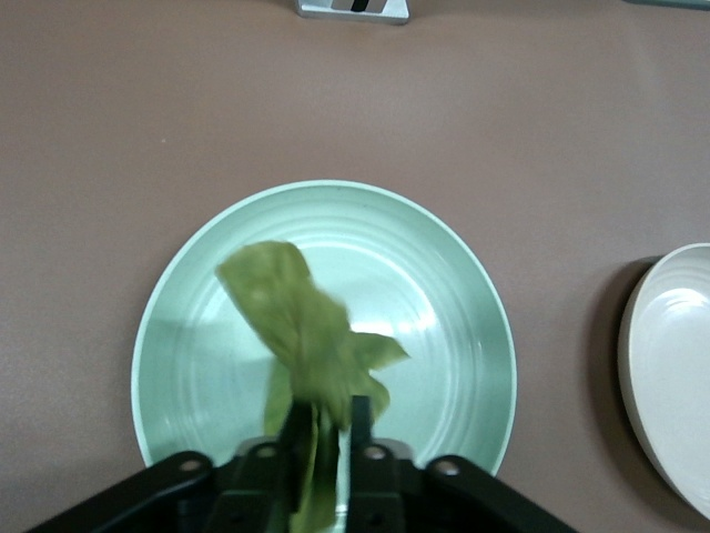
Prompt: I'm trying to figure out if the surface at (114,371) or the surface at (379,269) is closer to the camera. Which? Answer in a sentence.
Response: Out of the surface at (114,371) and the surface at (379,269), closest to the camera is the surface at (114,371).

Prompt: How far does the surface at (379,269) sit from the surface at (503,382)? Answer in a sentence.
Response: In the real scene, the surface at (503,382) and the surface at (379,269) are separated by 3.8 inches, point to point.

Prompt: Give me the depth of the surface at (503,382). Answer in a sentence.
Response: The surface at (503,382) sits 9.7 inches from the camera.

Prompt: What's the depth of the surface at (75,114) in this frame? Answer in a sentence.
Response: The image puts the surface at (75,114) at a depth of 9.0 inches.

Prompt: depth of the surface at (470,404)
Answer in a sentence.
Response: The surface at (470,404) sits 9.8 inches from the camera.

